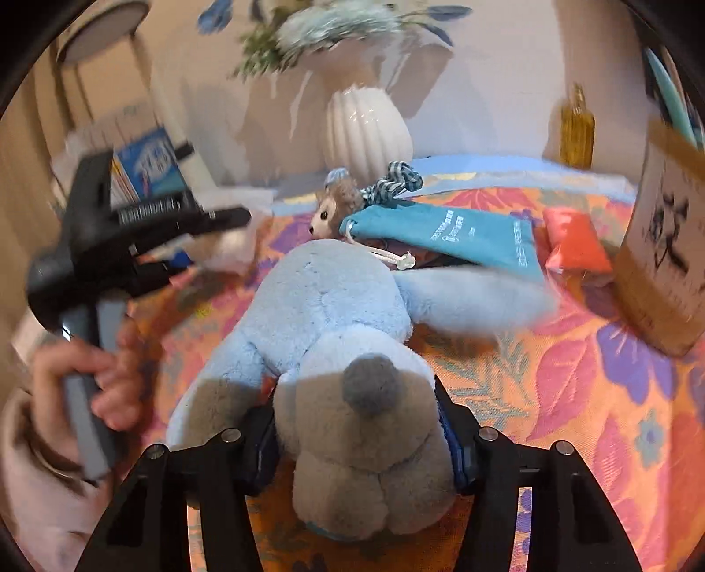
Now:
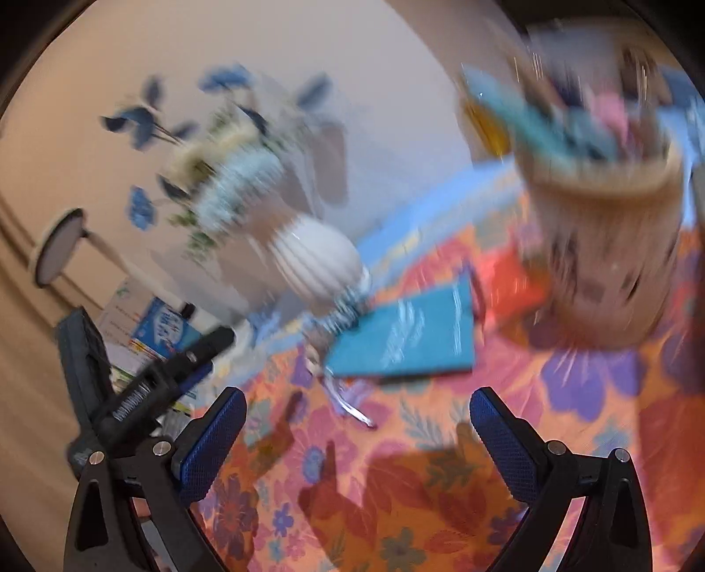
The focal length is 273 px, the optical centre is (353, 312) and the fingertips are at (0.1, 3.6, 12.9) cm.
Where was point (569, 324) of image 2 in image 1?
[625, 306]
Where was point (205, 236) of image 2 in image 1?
[274, 55]
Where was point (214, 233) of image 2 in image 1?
[292, 49]
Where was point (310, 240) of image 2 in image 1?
[379, 110]
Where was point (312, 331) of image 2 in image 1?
[344, 181]
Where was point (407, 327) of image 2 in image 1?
[456, 228]
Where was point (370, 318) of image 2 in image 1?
[411, 206]
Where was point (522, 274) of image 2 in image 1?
[594, 242]
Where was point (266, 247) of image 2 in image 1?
[329, 94]
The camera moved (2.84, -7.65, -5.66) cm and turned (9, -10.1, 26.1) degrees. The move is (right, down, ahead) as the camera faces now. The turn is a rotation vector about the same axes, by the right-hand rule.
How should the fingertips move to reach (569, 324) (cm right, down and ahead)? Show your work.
Same point in image 1: (625, 306)
Lens distortion: too large to triangulate
Estimated depth ≈ 13.3 cm
Right of the camera ≈ 13.6 cm
Down from the camera ≈ 0.8 cm
From the fingertips = (right, down, depth) - fingertips = (13.6, 0.8, 13.3) - (0.1, 3.6, 12.9) = (13.5, -2.8, 0.4) cm
Between the fingers? no
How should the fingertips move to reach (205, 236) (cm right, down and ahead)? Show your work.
Same point in image 1: (274, 55)
Lens distortion: too large to triangulate
Estimated depth ≈ 26.8 cm
Right of the camera ≈ -16.8 cm
Down from the camera ≈ -8.6 cm
From the fingertips = (right, down, depth) - fingertips = (-16.8, -8.6, 26.8) - (0.1, 3.6, 12.9) = (-16.9, -12.2, 13.9) cm
Between the fingers? no
